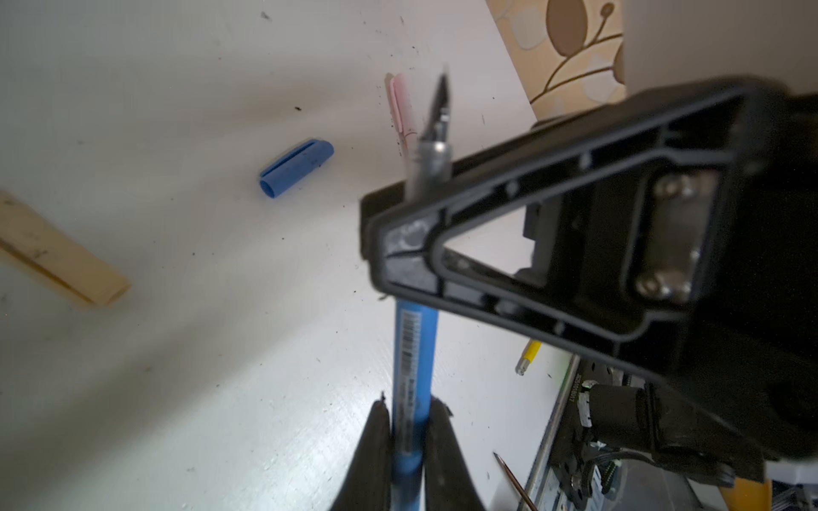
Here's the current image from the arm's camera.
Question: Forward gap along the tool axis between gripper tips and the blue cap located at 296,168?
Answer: Estimated 130 millimeters.

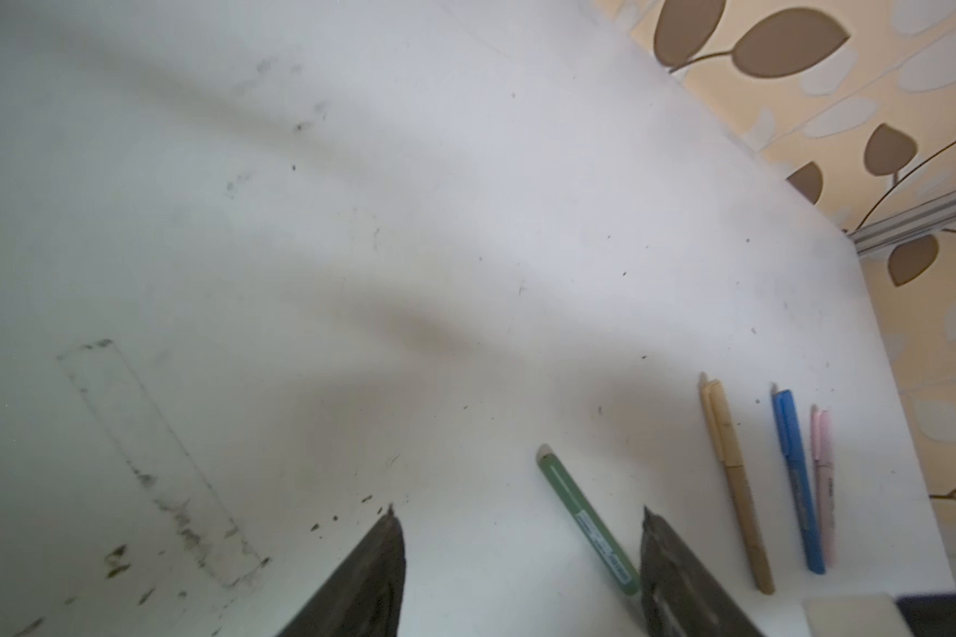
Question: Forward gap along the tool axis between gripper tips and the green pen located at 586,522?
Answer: Estimated 65 millimeters.

